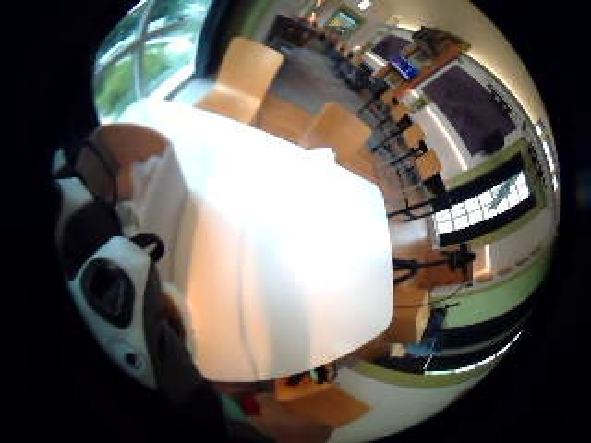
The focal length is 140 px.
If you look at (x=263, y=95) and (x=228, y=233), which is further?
(x=263, y=95)

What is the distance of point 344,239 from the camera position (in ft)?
1.540

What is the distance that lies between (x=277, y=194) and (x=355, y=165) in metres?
2.542

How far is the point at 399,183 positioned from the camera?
3.022 m

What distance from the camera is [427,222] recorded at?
122.86 inches

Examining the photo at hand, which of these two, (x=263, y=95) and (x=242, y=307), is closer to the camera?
(x=242, y=307)

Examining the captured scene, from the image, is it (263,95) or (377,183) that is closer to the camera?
(263,95)

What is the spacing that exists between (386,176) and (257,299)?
11.587 ft

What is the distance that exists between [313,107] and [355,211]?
8.445ft

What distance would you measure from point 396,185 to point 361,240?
3.260 m

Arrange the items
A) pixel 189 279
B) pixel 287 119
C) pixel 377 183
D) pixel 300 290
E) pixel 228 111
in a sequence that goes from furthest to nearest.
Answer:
pixel 377 183, pixel 287 119, pixel 228 111, pixel 300 290, pixel 189 279

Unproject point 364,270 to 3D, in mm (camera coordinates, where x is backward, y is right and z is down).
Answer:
(-479, 247, 220)

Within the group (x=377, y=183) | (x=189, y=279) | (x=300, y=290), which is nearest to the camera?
(x=189, y=279)

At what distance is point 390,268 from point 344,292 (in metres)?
0.347

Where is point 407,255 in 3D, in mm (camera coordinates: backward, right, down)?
(-2371, 2236, 895)

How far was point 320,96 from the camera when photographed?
101.27 inches

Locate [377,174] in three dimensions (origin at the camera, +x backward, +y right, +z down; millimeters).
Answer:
(-2733, 1691, -841)

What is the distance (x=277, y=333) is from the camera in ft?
0.899

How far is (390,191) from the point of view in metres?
2.707

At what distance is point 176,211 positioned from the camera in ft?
0.760

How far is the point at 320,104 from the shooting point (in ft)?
7.888

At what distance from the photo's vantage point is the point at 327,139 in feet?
2.740

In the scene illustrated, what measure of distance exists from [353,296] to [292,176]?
458 mm
